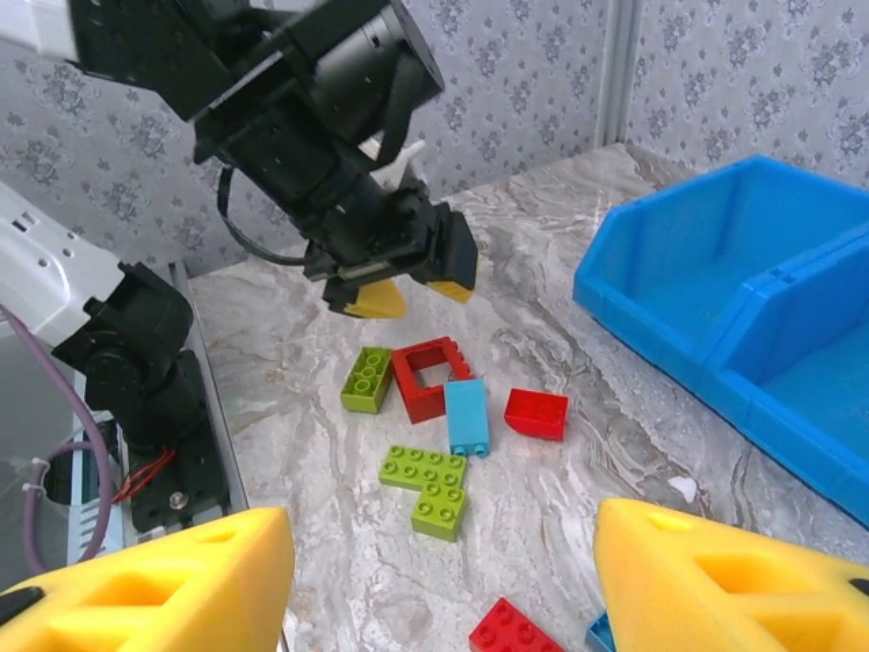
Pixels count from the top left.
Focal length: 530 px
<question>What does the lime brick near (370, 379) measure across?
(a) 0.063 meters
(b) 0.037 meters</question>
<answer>b</answer>
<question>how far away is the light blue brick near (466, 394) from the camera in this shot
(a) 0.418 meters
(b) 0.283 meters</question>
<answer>a</answer>
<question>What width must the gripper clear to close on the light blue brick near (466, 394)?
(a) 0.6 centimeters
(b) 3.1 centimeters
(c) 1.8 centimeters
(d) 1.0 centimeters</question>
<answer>b</answer>
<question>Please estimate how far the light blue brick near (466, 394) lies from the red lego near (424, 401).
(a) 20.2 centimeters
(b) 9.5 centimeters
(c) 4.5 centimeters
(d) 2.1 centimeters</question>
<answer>c</answer>
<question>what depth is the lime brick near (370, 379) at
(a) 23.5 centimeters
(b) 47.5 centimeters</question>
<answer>b</answer>
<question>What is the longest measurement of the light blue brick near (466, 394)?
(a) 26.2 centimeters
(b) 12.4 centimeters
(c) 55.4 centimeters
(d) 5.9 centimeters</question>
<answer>d</answer>
